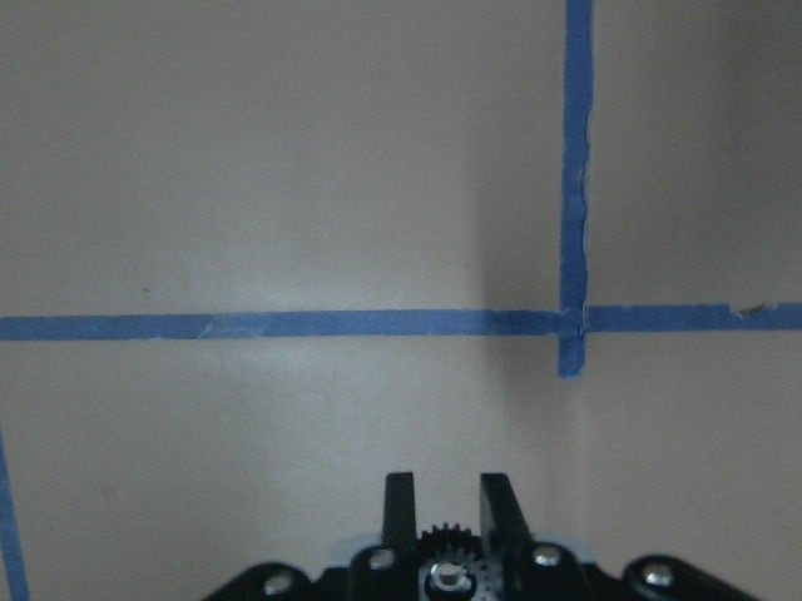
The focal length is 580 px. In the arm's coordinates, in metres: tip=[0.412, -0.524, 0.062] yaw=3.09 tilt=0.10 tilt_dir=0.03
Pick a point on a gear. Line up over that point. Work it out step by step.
Gear: pixel (449, 544)
Spot straight below the gripper: (446, 510)
Error right in the picture ~ 0.000 m
Error up in the picture ~ -0.006 m
Picture right, in the arm's axes = (cos(yaw), sin(yaw)) = (cos(3.09), sin(3.09)) = (-0.999, 0.052)
Picture up, in the arm's axes = (-sin(yaw), cos(yaw)) = (-0.052, -0.999)
Move = error right * picture right + error up * picture up = 0.000 * (-0.999, 0.052) + (-0.006) * (-0.052, -0.999) = (0.000, 0.006) m
Target = tip + move = (0.412, -0.524) + (0.000, 0.006) = (0.412, -0.518) m
Length of the move = sqrt(0.000**2 + 0.006**2) = 0.006 m
Lined up before the move (within 0.02 m)? 0.006 < 0.02, so yes
